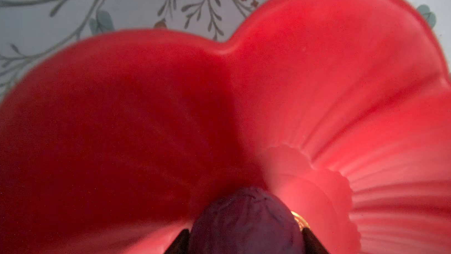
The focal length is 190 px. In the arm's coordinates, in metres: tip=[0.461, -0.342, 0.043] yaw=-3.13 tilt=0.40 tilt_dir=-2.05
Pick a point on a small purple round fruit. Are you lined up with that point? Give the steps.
Small purple round fruit: pixel (246, 247)
Going straight down, the gripper lands at: (235, 217)
Error right in the picture ≈ -0.004 m
Error up in the picture ≈ 0.016 m (as if seen from straight overhead; perspective puts the point's pixel below the landing spot)
Picture right, in the arm's axes = (cos(yaw), sin(yaw)) = (cos(-3.13), sin(-3.13)) = (-1.000, -0.012)
Picture up, in the arm's axes = (-sin(yaw), cos(yaw)) = (0.012, -1.000)
Move = error right × picture right + error up × picture up = -0.004 × (-1.000, -0.012) + 0.016 × (0.012, -1.000) = (0.004, -0.016) m
New position = tip + move = (0.461, -0.342) + (0.004, -0.016) = (0.465, -0.358) m
Distance to move = √(0.004² + (-0.016)²) = 0.016 m
Lined up (within 0.02 m)? 0.016 < 0.02, so yes
